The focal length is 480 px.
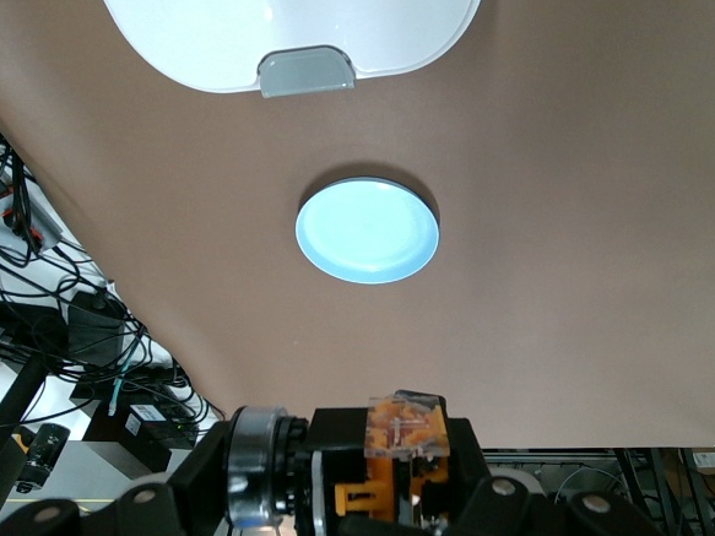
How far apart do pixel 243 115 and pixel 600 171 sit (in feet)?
1.366

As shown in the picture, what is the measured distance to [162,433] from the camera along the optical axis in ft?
3.877

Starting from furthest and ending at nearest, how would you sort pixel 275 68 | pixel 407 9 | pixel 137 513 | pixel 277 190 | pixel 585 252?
pixel 585 252 → pixel 277 190 → pixel 275 68 → pixel 407 9 → pixel 137 513

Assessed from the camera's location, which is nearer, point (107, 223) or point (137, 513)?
point (137, 513)

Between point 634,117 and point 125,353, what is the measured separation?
0.932m

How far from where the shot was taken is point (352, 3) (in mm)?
289

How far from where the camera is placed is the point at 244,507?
0.130 meters

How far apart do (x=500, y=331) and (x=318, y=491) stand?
727 millimetres

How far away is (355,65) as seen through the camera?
317 mm

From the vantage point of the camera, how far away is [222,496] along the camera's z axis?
140 millimetres

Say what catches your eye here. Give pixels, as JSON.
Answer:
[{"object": "silver ring", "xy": [254, 467]}]

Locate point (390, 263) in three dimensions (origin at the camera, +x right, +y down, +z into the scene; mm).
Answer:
(48, -7, 683)

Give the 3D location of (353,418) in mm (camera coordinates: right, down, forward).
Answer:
(-1, 44, 140)

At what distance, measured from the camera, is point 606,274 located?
2.224 ft

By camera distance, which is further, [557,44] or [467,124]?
[467,124]

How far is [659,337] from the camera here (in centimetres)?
78.4

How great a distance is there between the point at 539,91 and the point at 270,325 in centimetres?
56.6

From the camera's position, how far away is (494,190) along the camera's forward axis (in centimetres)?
58.1
